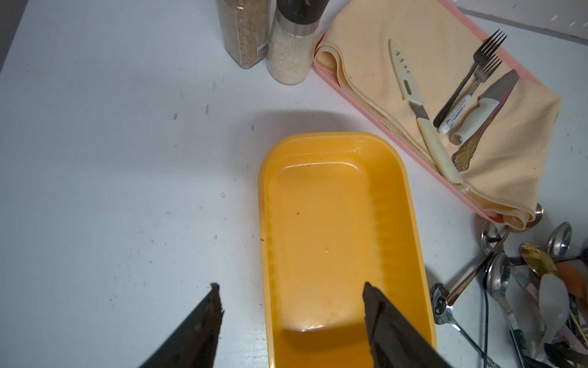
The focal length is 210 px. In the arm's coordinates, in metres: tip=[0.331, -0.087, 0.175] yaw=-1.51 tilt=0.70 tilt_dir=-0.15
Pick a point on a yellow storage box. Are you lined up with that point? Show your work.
Yellow storage box: at (334, 223)
Going straight down, the gripper lands at: (268, 253)
Gap right in the picture ~ 0.085 m
Gap up in the picture ~ 0.033 m
Picture right, in the arm's axes = (cos(yaw), sin(yaw)) = (cos(-1.51), sin(-1.51)) = (0.061, -0.998)
Picture up, in the arm's axes = (-sin(yaw), cos(yaw)) = (0.998, 0.061)
Move = gap right * picture right + gap up * picture up = 0.085 * (0.061, -0.998) + 0.033 * (0.998, 0.061) = (0.038, -0.083) m
Goal = tip + move = (0.331, -0.087) + (0.038, -0.083) = (0.369, -0.170) m
Length of the move = sqrt(0.038**2 + (-0.083)**2) = 0.091 m
Lined up (within 0.02 m)? 0.091 >= 0.02, so no
